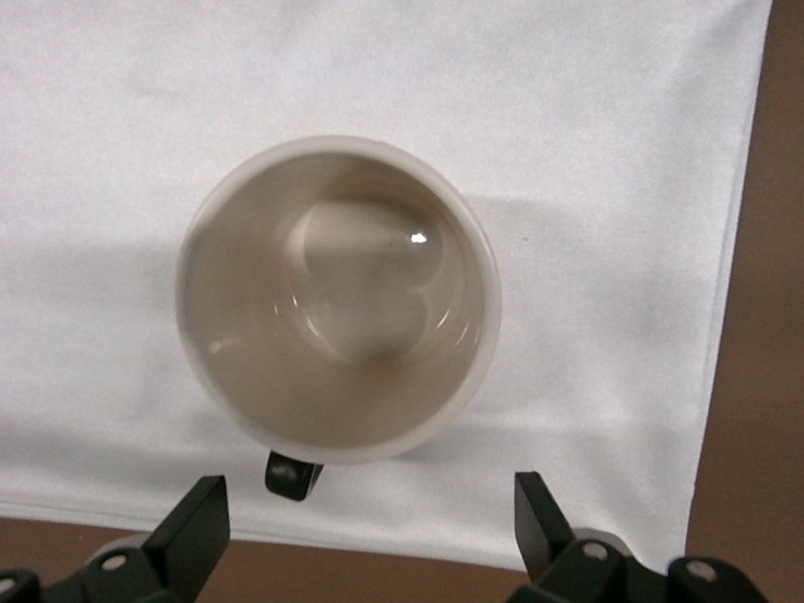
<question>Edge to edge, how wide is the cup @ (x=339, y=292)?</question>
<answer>12.6 centimeters.</answer>
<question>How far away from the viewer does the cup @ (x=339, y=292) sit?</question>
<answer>21.8 centimeters.</answer>
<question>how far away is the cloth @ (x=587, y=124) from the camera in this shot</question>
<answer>20.4 centimeters.</answer>
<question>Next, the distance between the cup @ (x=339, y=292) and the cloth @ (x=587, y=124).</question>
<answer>12.8 centimeters.</answer>
